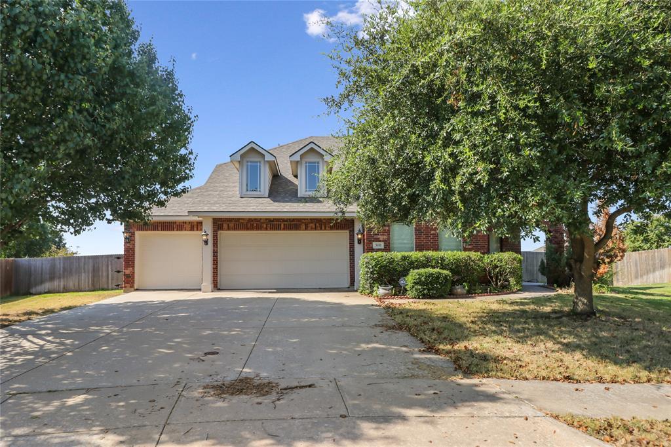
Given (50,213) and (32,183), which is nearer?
(32,183)

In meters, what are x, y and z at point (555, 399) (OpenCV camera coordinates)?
(2.36, 1.89, 4.24)

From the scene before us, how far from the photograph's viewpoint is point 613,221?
7.52 m

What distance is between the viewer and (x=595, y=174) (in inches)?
256

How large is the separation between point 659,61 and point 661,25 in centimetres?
57

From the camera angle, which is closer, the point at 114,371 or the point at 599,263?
the point at 114,371

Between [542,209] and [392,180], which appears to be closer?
[542,209]

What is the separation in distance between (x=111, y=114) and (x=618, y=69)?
7750 mm

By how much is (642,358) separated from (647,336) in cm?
143

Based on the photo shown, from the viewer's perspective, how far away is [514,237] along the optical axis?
251 inches

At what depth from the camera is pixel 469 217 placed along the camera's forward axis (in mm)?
5695

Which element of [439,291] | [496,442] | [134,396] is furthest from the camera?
[439,291]

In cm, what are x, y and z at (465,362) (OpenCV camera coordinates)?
(179, 191, 545)

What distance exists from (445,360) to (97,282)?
1670cm

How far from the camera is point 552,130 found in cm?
582

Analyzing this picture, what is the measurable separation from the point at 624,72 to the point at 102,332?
31.3 ft

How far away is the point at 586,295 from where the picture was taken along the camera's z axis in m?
8.04

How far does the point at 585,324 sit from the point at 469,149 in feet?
15.4

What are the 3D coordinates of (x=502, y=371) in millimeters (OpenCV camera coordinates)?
(2164, 1910, 5113)

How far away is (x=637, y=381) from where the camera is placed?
16.2 feet

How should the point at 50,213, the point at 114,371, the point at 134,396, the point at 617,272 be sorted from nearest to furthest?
the point at 134,396 < the point at 114,371 < the point at 50,213 < the point at 617,272

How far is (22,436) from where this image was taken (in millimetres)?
3383

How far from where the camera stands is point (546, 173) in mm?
5242
